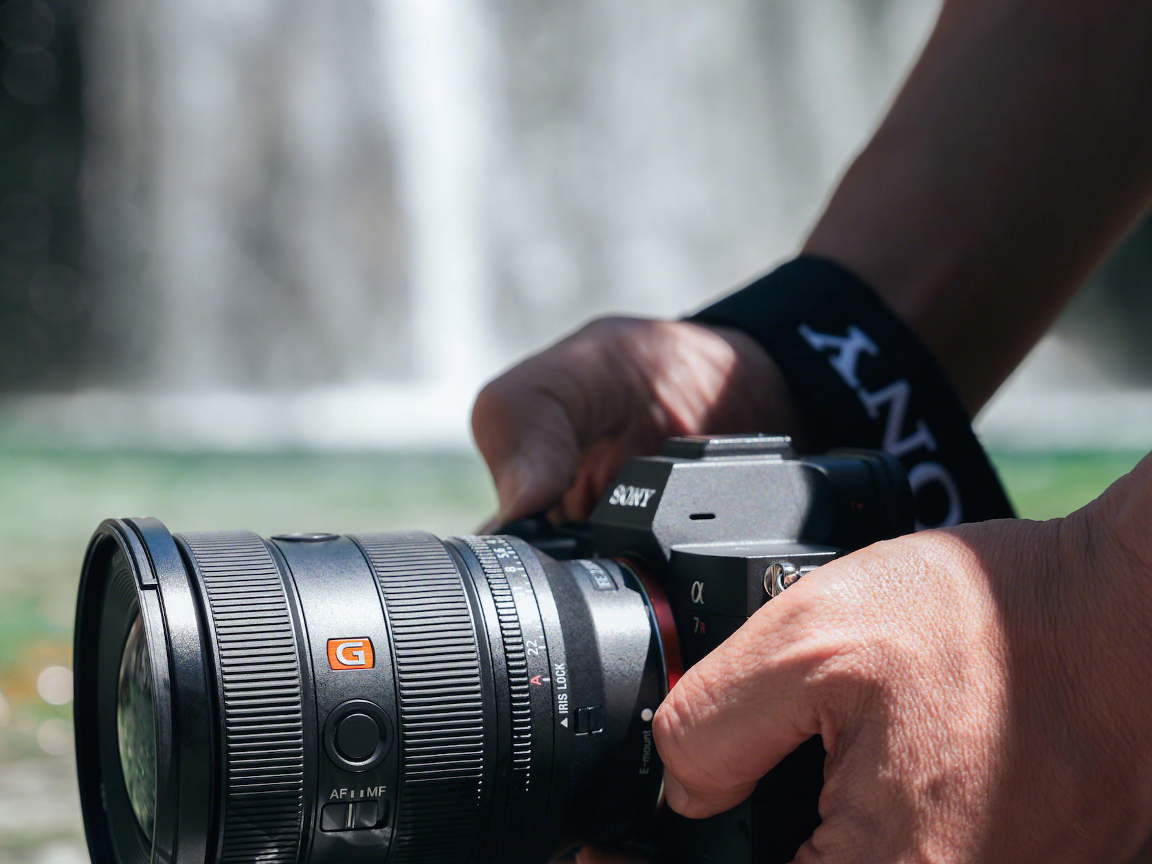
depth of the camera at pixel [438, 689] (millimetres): 614
